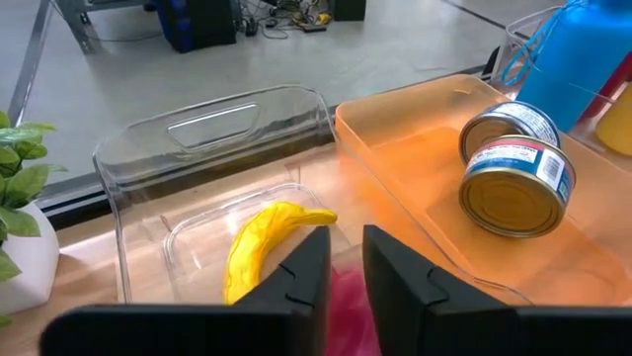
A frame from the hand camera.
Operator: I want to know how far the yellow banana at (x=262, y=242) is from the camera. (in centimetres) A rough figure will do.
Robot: Roughly 24 cm.
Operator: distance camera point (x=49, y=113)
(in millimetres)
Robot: Depth: 1810 mm.
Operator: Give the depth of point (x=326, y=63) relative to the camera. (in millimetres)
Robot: 2261 mm from the camera.
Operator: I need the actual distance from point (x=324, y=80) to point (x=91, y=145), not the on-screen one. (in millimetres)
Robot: That's roughly 1387 mm.
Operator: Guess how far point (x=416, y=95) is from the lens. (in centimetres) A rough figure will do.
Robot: Estimated at 37 cm.
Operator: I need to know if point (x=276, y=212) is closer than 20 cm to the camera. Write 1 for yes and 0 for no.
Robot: 0
